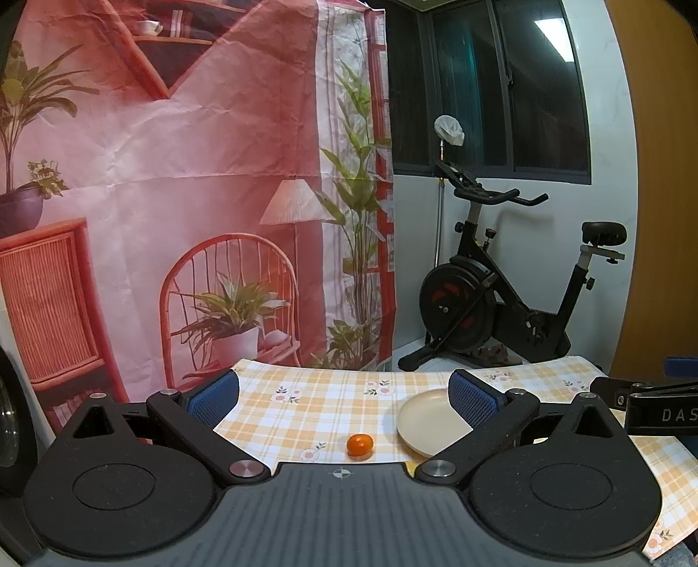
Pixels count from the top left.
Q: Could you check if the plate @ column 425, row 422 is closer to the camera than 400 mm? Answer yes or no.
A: no
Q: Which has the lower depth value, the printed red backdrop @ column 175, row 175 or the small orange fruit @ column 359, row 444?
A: small orange fruit
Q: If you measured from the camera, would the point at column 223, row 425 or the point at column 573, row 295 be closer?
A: point at column 223, row 425
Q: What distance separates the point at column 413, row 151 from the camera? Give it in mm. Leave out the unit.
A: 1823
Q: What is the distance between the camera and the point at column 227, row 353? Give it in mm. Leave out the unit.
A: 781
